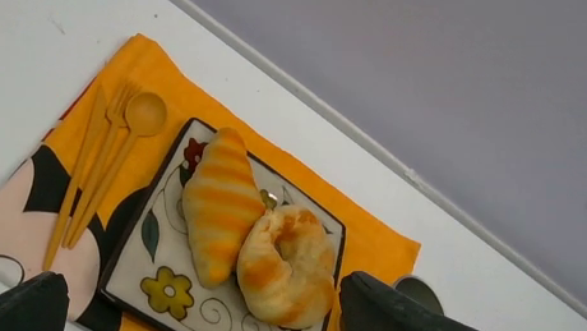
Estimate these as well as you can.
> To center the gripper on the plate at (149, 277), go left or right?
left
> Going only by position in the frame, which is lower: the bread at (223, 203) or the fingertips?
the fingertips
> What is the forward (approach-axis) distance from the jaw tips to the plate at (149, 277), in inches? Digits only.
5.7
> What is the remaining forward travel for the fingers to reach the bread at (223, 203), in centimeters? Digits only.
20.3
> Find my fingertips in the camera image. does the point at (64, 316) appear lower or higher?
lower
